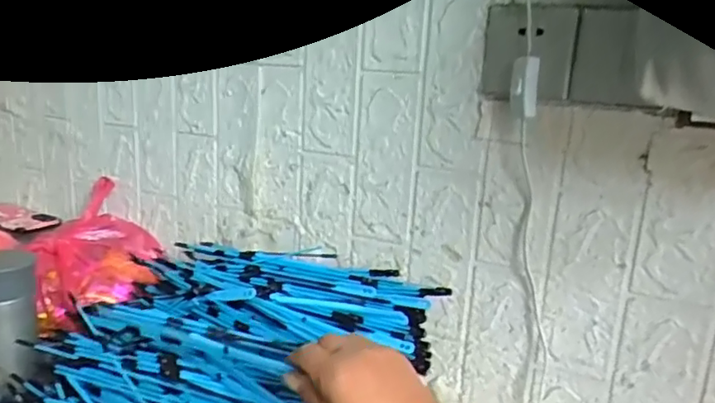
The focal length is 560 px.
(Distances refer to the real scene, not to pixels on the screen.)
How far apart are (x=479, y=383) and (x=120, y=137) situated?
2.033 feet

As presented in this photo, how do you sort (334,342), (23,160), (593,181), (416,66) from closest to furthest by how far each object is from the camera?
(334,342), (593,181), (416,66), (23,160)

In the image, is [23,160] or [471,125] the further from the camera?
[23,160]

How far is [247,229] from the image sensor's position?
76.6 centimetres

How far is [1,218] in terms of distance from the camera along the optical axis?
91.9 centimetres

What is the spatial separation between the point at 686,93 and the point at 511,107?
6.79 inches

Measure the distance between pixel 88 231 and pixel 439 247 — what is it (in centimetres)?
51.5

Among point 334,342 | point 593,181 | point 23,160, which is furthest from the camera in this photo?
point 23,160

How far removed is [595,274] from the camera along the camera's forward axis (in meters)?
0.57

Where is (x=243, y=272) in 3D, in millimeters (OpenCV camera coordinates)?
(-135, 85, 672)

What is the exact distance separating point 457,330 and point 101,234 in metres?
0.53

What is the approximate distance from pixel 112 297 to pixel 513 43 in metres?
0.60

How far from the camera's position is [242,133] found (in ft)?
2.44

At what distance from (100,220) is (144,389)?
0.41 m

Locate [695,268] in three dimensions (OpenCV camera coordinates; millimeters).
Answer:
(309, 62, 517)

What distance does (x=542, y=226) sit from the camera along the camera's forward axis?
58.2 centimetres

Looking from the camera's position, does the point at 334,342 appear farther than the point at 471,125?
No

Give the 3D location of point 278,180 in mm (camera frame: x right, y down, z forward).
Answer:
(-102, -27, 732)

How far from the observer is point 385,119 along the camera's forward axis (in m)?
0.65

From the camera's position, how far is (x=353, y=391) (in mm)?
387

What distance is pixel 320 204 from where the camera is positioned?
0.71m

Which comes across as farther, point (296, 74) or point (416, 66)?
point (296, 74)

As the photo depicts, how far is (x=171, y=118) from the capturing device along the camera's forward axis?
79.5cm
